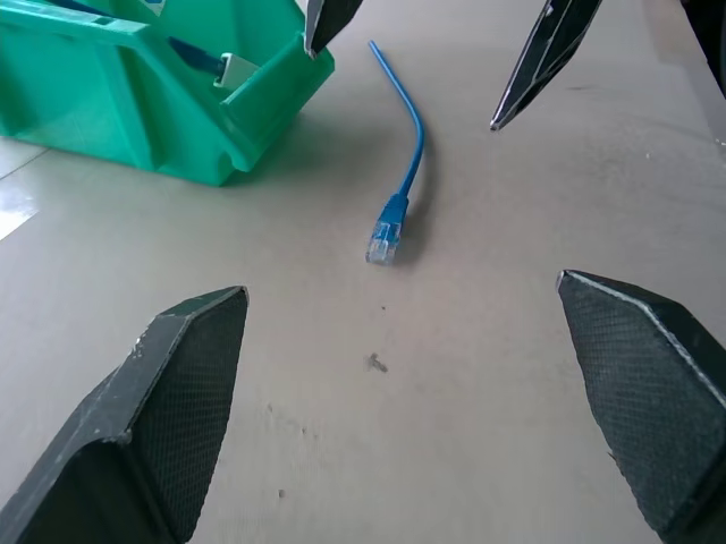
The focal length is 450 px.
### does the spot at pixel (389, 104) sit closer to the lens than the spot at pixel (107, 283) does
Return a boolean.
false

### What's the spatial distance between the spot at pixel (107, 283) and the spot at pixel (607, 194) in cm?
25 centimetres

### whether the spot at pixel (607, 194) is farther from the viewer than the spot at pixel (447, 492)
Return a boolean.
true

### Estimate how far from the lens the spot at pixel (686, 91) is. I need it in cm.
34 centimetres

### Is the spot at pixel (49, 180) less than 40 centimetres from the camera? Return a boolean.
true

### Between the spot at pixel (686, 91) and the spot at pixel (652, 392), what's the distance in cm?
37 centimetres

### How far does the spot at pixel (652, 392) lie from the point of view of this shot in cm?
7 centimetres

